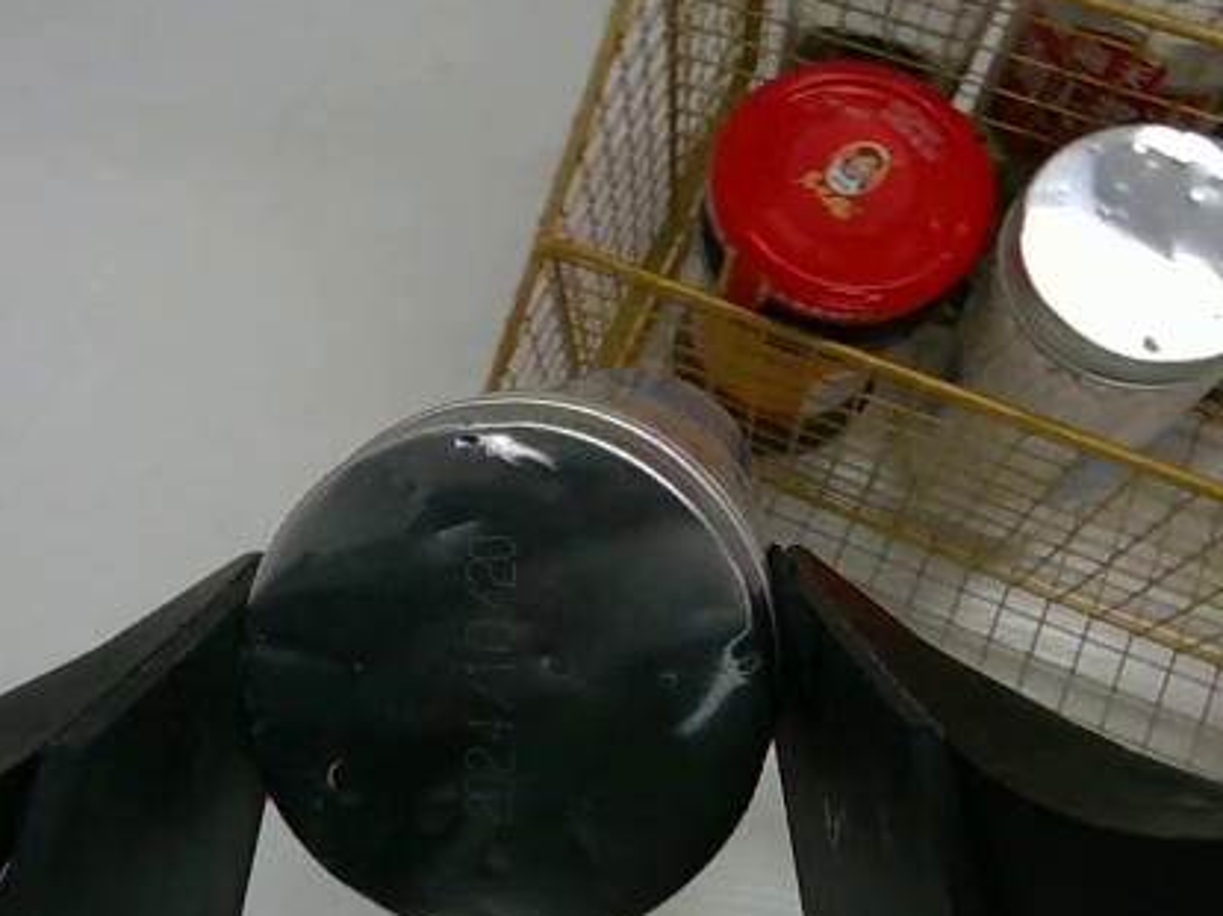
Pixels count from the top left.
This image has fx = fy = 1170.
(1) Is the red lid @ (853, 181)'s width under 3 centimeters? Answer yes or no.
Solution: no
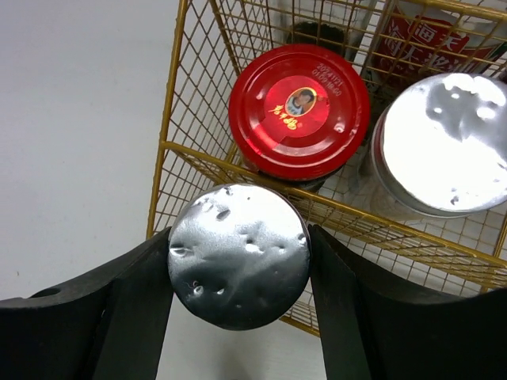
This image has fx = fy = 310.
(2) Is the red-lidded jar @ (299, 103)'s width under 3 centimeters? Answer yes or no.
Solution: no
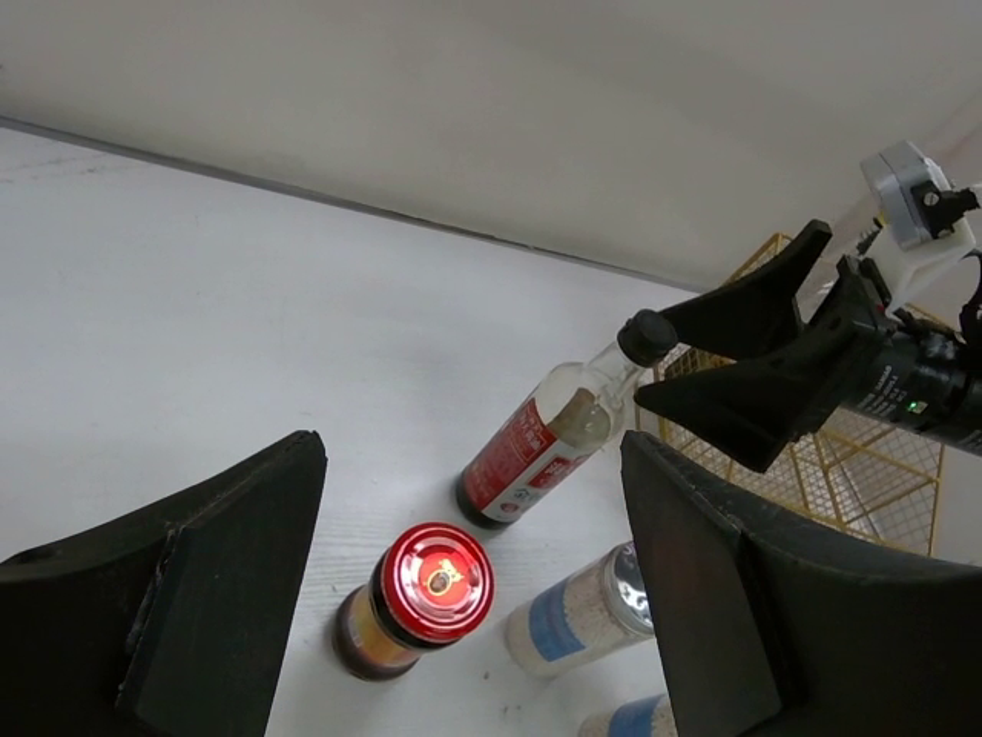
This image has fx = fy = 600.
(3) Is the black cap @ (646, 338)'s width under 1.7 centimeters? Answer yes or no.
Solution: no
